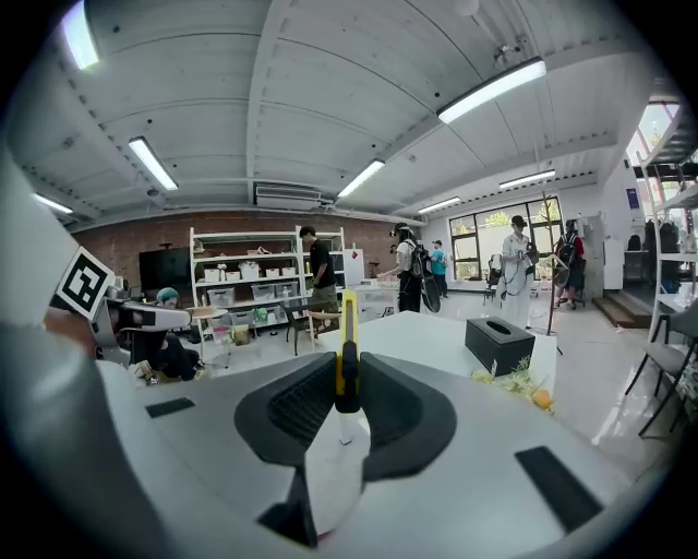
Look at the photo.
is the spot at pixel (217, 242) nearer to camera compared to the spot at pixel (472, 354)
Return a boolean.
false
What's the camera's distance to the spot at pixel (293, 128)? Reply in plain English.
About 157 cm from the camera.
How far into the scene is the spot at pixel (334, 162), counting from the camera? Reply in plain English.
Around 245 cm.
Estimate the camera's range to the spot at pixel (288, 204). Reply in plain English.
I'd estimate 332 cm.
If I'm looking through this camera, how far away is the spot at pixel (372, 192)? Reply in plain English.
It's 376 cm away.
